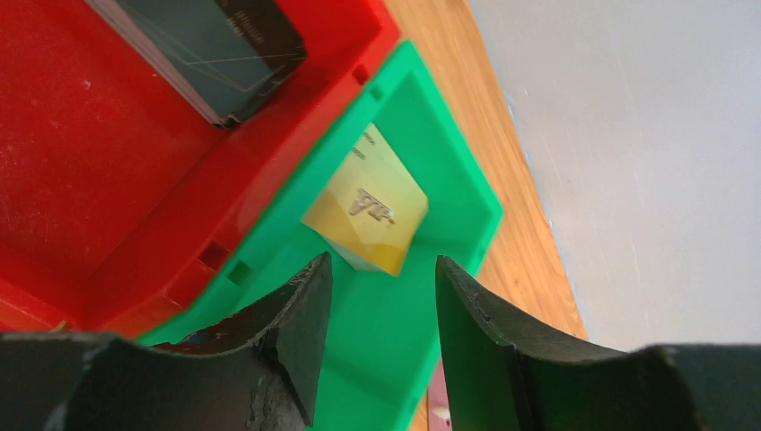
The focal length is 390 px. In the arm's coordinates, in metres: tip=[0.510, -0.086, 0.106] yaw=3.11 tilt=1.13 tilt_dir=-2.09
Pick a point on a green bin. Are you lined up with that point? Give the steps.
Green bin: pixel (449, 153)
Spot straight below the gripper: (272, 253)
Error right in the image ≈ 0.059 m
Error up in the image ≈ 0.054 m
Image right, in the arm's axes = (cos(yaw), sin(yaw)) = (cos(3.11), sin(3.11)) = (-1.000, 0.032)
Image up, in the arm's axes = (-sin(yaw), cos(yaw)) = (-0.032, -1.000)
Move = error right × image right + error up × image up = 0.059 × (-1.000, 0.032) + 0.054 × (-0.032, -1.000) = (-0.061, -0.052) m
New position = tip + move = (0.510, -0.086) + (-0.061, -0.052) = (0.449, -0.138) m
Distance to move = √((-0.061)² + (-0.052)²) = 0.080 m
Lined up (within 0.02 m)? 0.080 ≥ 0.02, so no
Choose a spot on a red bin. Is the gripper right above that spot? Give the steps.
Red bin: pixel (81, 171)
Spot straight below the gripper: (272, 253)
Error right in the image ≈ -0.084 m
Error up in the image ≈ 0.034 m
Image right, in the arm's axes = (cos(yaw), sin(yaw)) = (cos(3.11), sin(3.11)) = (-1.000, 0.032)
Image up, in the arm's axes = (-sin(yaw), cos(yaw)) = (-0.032, -1.000)
Move = error right × image right + error up × image up = -0.084 × (-1.000, 0.032) + 0.034 × (-0.032, -1.000) = (0.083, -0.037) m
New position = tip + move = (0.510, -0.086) + (0.083, -0.037) = (0.593, -0.123) m
Distance to move = √(0.083² + (-0.037)²) = 0.091 m
Lined up (within 0.02 m)? 0.091 ≥ 0.02, so no
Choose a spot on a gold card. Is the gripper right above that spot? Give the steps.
Gold card: pixel (368, 211)
Spot straight below the gripper: (272, 253)
Error right in the image ≈ 0.035 m
Error up in the image ≈ 0.023 m
Image right, in the arm's axes = (cos(yaw), sin(yaw)) = (cos(3.11), sin(3.11)) = (-1.000, 0.032)
Image up, in the arm's axes = (-sin(yaw), cos(yaw)) = (-0.032, -1.000)
Move = error right × image right + error up × image up = 0.035 × (-1.000, 0.032) + 0.023 × (-0.032, -1.000) = (-0.036, -0.022) m
New position = tip + move = (0.510, -0.086) + (-0.036, -0.022) = (0.474, -0.108) m
Distance to move = √((-0.036)² + (-0.022)²) = 0.042 m
Lined up (within 0.02 m)? 0.042 ≥ 0.02, so no
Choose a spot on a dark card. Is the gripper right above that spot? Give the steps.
Dark card: pixel (215, 45)
Spot straight below the gripper: (272, 253)
Error right in the image ≈ -0.047 m
Error up in the image ≈ 0.087 m
Image right, in the arm's axes = (cos(yaw), sin(yaw)) = (cos(3.11), sin(3.11)) = (-1.000, 0.032)
Image up, in the arm's axes = (-sin(yaw), cos(yaw)) = (-0.032, -1.000)
Move = error right × image right + error up × image up = -0.047 × (-1.000, 0.032) + 0.087 × (-0.032, -1.000) = (0.044, -0.089) m
New position = tip + move = (0.510, -0.086) + (0.044, -0.089) = (0.554, -0.175) m
Distance to move = √(0.044² + (-0.089)²) = 0.099 m
Lined up (within 0.02 m)? 0.099 ≥ 0.02, so no
